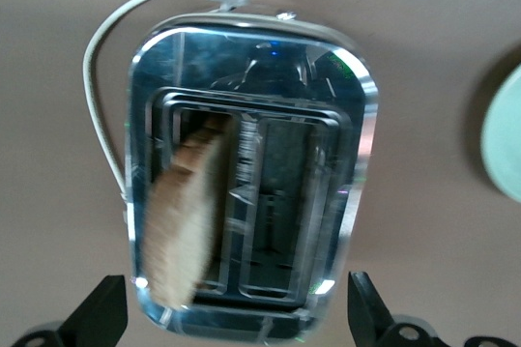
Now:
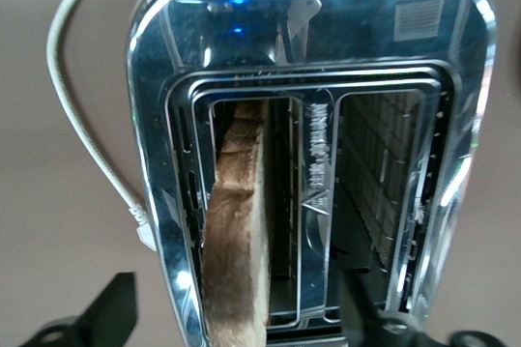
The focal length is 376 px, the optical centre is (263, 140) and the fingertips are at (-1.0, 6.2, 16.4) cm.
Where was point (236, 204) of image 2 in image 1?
[177, 176]
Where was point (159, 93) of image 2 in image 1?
[145, 96]
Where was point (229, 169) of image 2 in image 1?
[183, 155]
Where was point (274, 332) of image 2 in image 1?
[204, 297]
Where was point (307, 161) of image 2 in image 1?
[236, 161]
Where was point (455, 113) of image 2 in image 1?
[346, 147]
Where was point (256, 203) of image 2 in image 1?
[196, 182]
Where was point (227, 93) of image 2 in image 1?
[191, 104]
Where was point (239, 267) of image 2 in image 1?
[169, 215]
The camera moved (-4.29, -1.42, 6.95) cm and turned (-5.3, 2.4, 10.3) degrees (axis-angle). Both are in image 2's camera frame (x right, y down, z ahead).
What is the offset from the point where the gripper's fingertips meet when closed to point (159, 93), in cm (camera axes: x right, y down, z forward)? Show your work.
In image 1: (145, 96)
Lens distortion: small
Without the rotation = (145, 96) rotated by (5.3, -2.4, -10.3) degrees = (117, 84)
Shift in x = 117 − 159 = -42 px
Pixels from centre = 117 − 263 = -146 px
Depth = (focal length × move right − pixels from centre × move ahead) ÷ shift = (376 × (-4.29) − (-146) × 6.95) ÷ (-42) = (-1613.04 − (-1014.7)) ÷ (-42) = -598.34 ÷ (-42) = 14.2 cm
Right of the camera = (x − centre x) × depth ÷ focal length = (159 − 263) × 14.2 ÷ 376 = -3.9 cm
Down from the camera = (y − centre y) × depth ÷ focal length = (93 − 140) × 14.2 ÷ 376 = -1.8 cm
From the fingertips = (right, down, depth) − fingertips = (-3.9, -1.8, 14.2) − (-1.0, 6.2, 16.4) = (-2.9, -8.0, -2.2) cm
Would the fingertips close on that exact spot? no
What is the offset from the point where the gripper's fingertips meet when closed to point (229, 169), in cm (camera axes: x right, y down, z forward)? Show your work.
In image 1: (183, 155)
Lens distortion: small
Without the rotation = (183, 155) rotated by (5.3, -2.4, -10.3) degrees = (167, 136)
Shift in x = 167 − 229 = -62 px
Pixels from centre = 167 − 263 = -96 px
Depth = (focal length × move right − pixels from centre × move ahead) ÷ shift = (376 × (-4.29) − (-96) × 6.95) ÷ (-62) = (-1613.04 − (-667.2)) ÷ (-62) = -945.84 ÷ (-62) = 15.3 cm
Right of the camera = (x − centre x) × depth ÷ focal length = (229 − 263) × 15.3 ÷ 376 = -1.4 cm
Down from the camera = (y − centre y) × depth ÷ focal length = (169 − 140) × 15.3 ÷ 376 = 1.2 cm
From the fingertips = (right, down, depth) − fingertips = (-1.4, 1.2, 15.3) − (-1.0, 6.2, 16.4) = (-0.4, -5.0, -1.1) cm
Would the fingertips close on that exact spot? no
